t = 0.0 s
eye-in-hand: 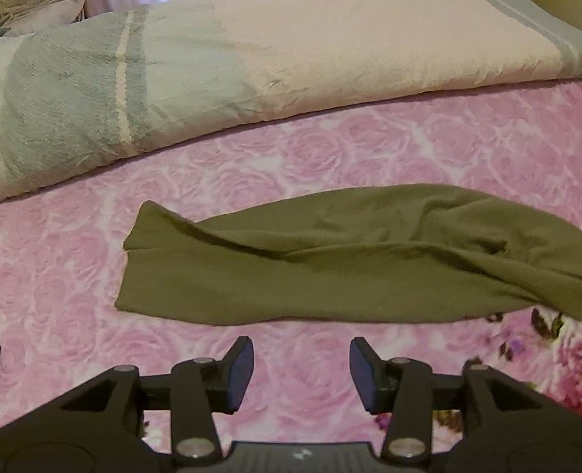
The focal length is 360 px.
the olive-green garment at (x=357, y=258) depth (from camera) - 51.6 cm
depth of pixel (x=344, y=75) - 68.2 cm
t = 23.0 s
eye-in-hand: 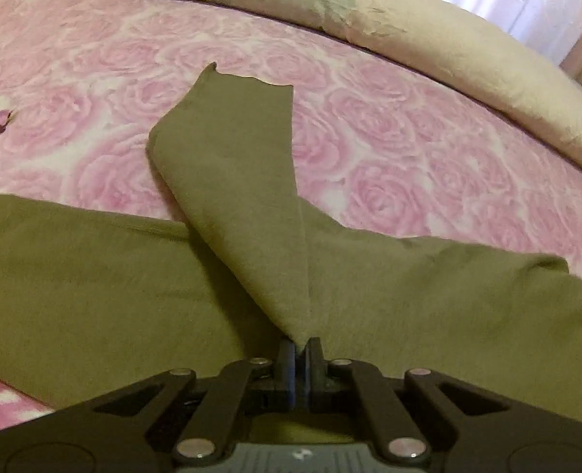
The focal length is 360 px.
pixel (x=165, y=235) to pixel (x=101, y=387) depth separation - 6.9 cm
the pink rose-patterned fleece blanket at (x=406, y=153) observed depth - 40.3 cm
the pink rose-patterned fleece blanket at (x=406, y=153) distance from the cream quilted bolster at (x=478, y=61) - 37.1 cm
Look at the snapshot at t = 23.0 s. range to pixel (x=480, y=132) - 52.5 cm
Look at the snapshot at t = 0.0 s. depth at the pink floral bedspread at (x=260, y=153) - 67.2 cm
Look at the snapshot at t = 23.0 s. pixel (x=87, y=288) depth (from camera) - 19.1 cm
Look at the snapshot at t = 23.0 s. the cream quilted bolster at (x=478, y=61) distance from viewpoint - 57.1 cm
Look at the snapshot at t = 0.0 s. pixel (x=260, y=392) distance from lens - 42.9 cm
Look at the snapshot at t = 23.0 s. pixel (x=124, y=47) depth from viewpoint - 39.4 cm
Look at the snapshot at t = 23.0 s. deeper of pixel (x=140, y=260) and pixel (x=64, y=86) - pixel (x=64, y=86)
